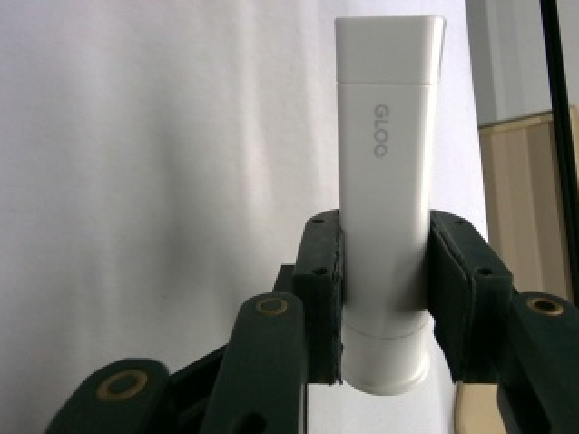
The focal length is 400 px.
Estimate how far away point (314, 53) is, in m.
0.170
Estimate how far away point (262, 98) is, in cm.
13.8
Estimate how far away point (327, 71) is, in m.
0.178
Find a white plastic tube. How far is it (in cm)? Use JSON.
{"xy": [387, 46], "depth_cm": 7.3}
